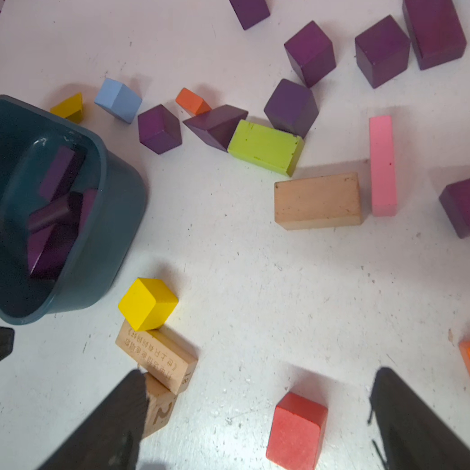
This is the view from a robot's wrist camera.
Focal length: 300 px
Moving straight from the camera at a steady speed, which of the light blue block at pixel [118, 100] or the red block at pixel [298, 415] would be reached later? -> the light blue block
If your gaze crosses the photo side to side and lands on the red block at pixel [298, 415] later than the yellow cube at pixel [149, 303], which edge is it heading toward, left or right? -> right
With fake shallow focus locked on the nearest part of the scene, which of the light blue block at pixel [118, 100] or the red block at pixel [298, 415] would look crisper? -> the red block
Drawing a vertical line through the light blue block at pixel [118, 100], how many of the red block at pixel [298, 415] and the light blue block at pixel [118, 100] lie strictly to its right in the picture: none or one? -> one
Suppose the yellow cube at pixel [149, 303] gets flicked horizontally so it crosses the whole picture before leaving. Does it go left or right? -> right
